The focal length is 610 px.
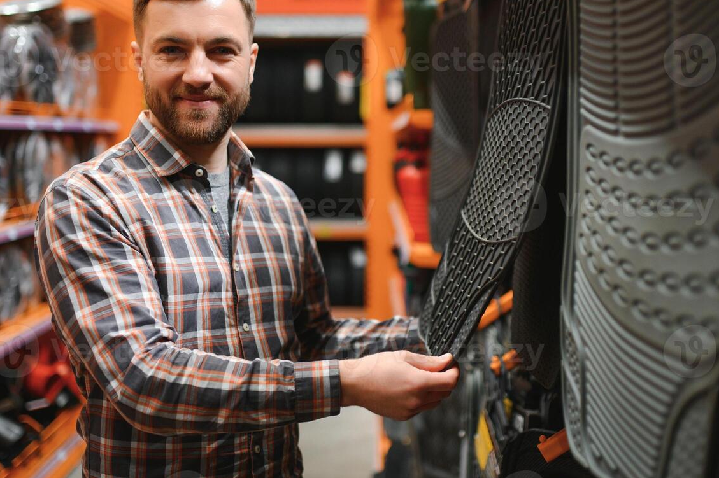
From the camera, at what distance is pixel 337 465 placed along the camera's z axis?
302 centimetres

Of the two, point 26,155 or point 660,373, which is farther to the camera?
point 26,155

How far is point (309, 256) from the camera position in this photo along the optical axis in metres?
1.43

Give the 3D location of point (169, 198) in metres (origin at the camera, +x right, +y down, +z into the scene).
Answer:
(-0.36, -0.08, 1.20)

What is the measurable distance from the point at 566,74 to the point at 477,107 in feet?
2.38

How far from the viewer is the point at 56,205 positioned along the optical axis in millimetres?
1079

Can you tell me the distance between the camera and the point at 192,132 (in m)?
1.19

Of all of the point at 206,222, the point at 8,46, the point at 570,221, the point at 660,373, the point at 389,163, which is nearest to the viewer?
the point at 660,373

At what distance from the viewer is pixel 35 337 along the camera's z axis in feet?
10.0

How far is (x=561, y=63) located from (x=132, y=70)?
11.4 ft

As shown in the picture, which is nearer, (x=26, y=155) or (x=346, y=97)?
(x=26, y=155)

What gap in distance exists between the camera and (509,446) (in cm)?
96

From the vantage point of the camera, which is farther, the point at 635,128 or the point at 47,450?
the point at 47,450

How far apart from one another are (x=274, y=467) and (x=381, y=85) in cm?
305

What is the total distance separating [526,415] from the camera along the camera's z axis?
102cm

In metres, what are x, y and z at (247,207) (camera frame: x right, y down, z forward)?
(-0.24, -0.07, 1.31)

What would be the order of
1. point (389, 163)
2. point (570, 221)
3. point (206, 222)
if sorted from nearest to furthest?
point (570, 221) → point (206, 222) → point (389, 163)

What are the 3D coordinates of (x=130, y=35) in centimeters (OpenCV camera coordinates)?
(-136, -122, 371)

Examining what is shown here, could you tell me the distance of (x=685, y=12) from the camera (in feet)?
1.39

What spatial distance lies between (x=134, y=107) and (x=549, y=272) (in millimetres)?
3422

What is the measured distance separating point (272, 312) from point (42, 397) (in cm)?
231

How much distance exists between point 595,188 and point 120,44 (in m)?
3.76

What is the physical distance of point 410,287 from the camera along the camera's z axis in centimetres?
244
